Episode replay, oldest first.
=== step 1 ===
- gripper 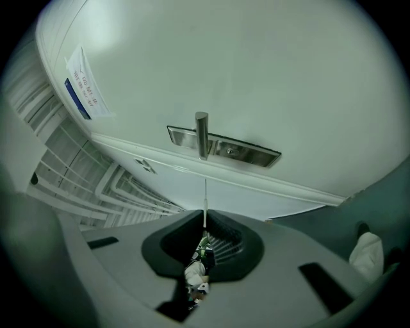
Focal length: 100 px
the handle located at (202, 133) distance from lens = 173 millimeters
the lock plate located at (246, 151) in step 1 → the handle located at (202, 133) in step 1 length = 140 millimeters
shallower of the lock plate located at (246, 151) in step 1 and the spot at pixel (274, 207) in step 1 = the lock plate located at (246, 151) in step 1
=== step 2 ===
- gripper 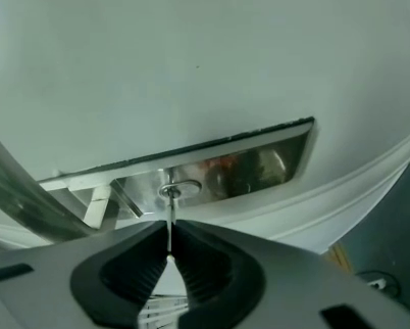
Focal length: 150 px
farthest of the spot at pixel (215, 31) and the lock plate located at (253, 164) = the lock plate located at (253, 164)
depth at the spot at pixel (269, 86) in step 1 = 118 millimeters
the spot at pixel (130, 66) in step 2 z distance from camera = 70 millimeters
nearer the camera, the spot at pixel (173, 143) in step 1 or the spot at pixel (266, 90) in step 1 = the spot at pixel (266, 90) in step 1
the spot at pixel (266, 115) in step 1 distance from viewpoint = 163 millimeters
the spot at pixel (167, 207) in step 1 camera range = 3055 millimeters
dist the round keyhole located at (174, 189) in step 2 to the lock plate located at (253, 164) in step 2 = 72 millimeters
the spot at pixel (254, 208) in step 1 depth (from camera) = 770 millimeters
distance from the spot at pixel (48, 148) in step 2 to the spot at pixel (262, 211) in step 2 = 266 millimeters
